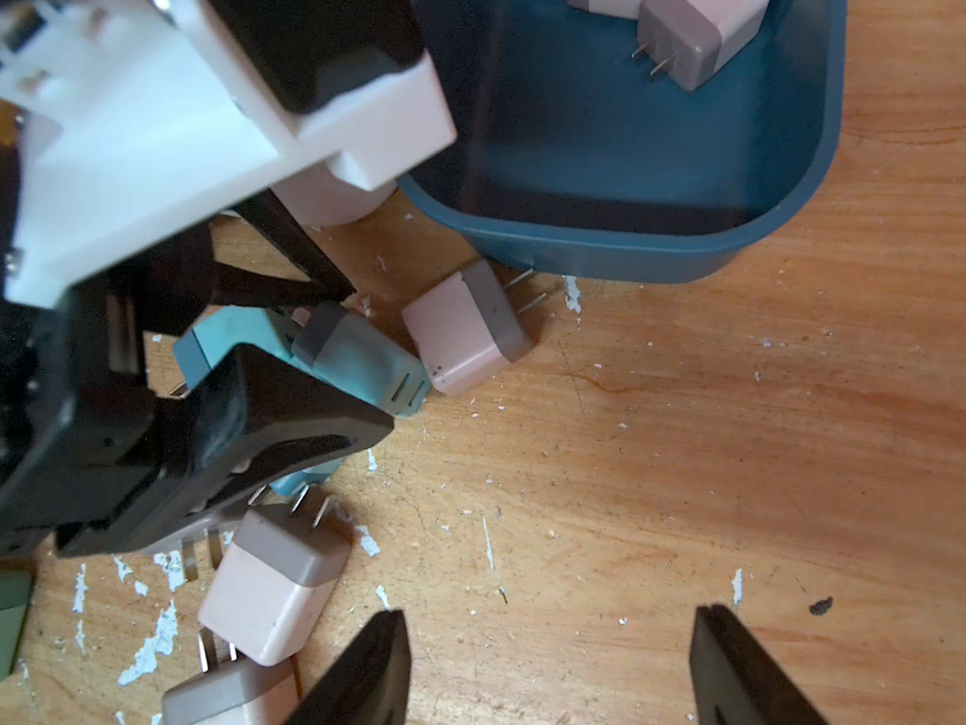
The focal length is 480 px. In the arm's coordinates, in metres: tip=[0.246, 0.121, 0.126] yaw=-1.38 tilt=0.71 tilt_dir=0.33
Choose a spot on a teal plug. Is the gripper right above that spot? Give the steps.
Teal plug: pixel (359, 356)
Going straight down, the gripper lands at: (584, 556)
Error right in the image ≈ -0.086 m
Error up in the image ≈ 0.074 m
Image right, in the arm's axes = (cos(yaw), sin(yaw)) = (cos(-1.38), sin(-1.38)) = (0.190, -0.982)
Image up, in the arm's axes = (-sin(yaw), cos(yaw)) = (0.982, 0.190)
Move = error right · image right + error up · image up = -0.086 · (0.190, -0.982) + 0.074 · (0.982, 0.190) = (0.056, 0.099) m
Target = tip + move = (0.246, 0.121) + (0.056, 0.099) = (0.302, 0.220) m
Length of the move = √(0.056² + 0.099²) = 0.114 m
Lined up (within 0.02 m)? 0.114 ≥ 0.02, so no
